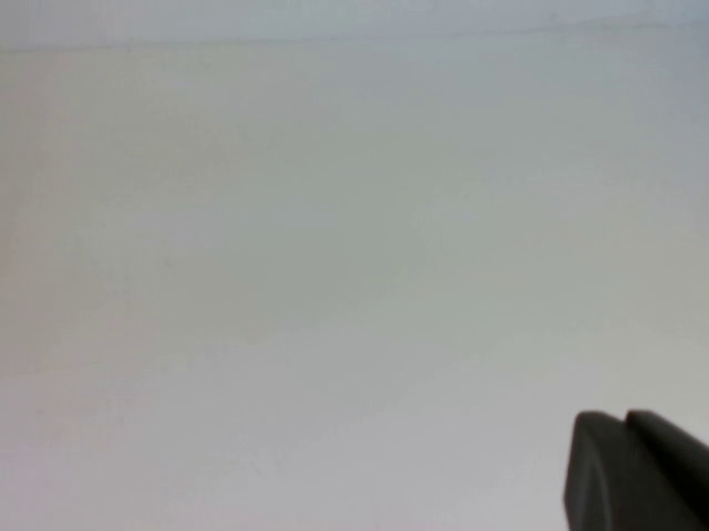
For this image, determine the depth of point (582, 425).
11.2 centimeters

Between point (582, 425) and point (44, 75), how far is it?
51.2 centimeters

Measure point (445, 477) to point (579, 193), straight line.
28.5 centimeters

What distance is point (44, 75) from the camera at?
50.9 centimeters

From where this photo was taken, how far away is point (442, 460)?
40.2 centimeters

